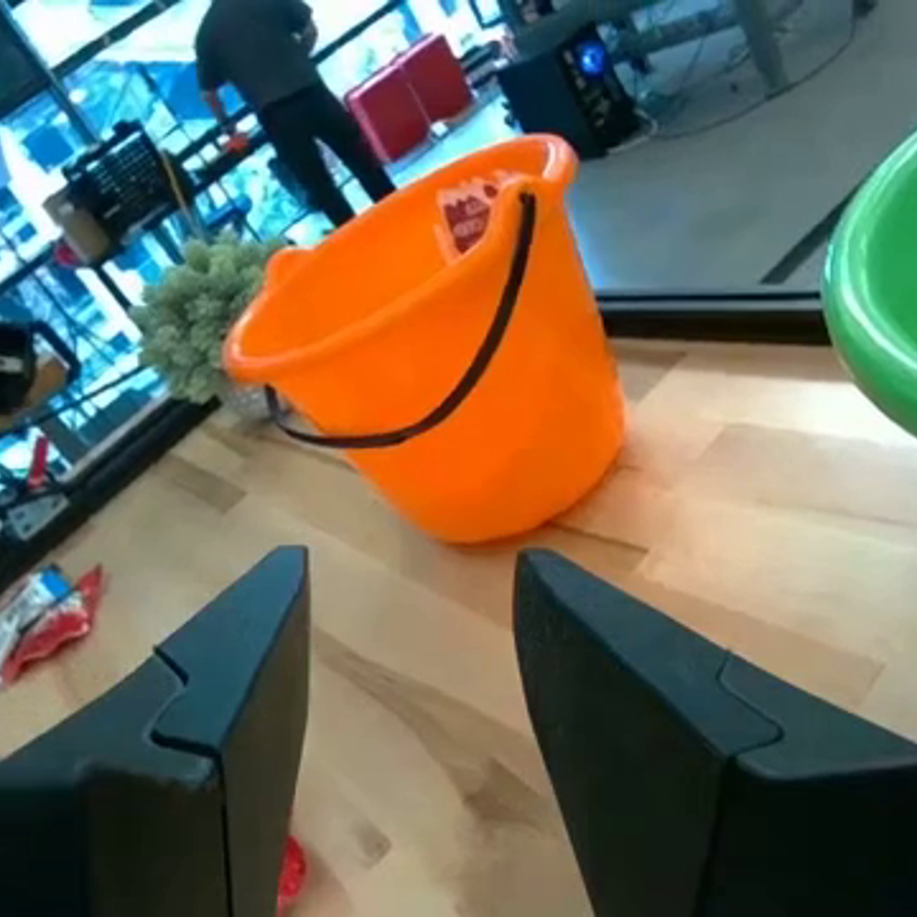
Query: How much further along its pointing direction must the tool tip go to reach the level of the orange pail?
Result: 19.5 centimetres
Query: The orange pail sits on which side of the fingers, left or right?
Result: right
